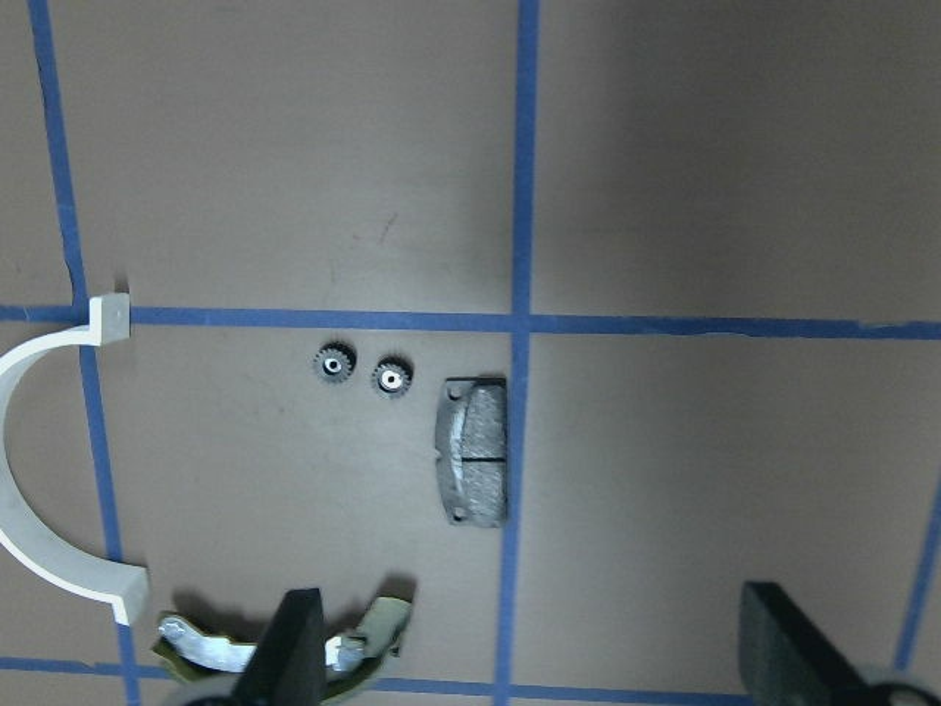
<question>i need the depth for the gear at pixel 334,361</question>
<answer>about 375 mm</answer>
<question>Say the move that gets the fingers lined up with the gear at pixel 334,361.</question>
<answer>left by 91 mm / up by 30 mm</answer>
